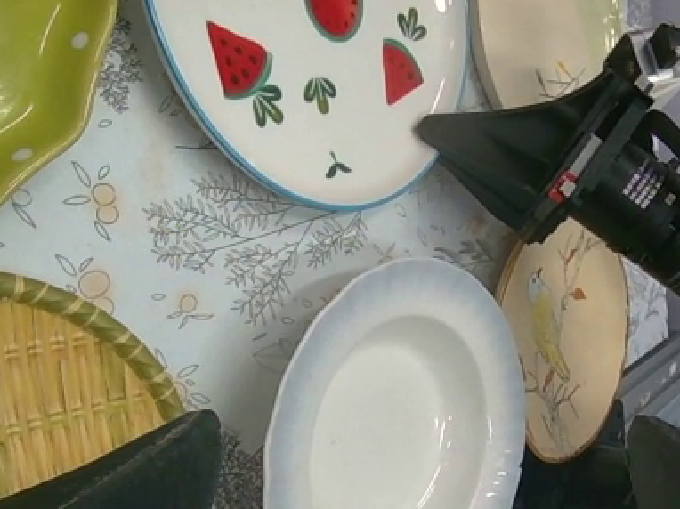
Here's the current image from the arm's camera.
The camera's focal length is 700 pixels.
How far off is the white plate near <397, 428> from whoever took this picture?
approximately 0.415 m

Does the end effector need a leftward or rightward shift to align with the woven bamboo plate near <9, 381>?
left

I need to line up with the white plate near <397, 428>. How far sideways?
left by 0.018 m

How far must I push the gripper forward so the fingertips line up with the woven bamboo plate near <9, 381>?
approximately 0.066 m

